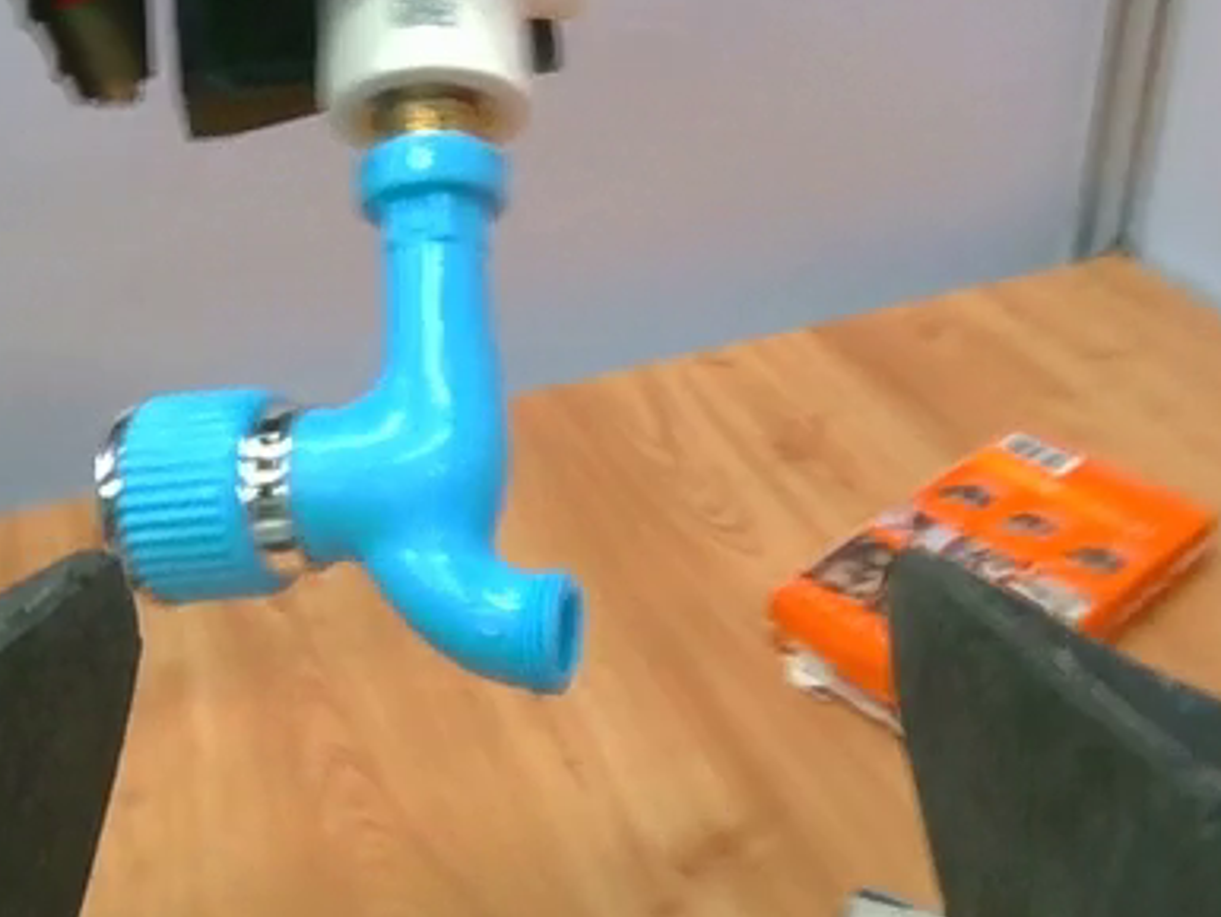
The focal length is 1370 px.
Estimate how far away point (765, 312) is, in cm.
83.1
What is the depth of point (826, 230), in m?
0.815
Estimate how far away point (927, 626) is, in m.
0.135
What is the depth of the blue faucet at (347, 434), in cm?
23.1
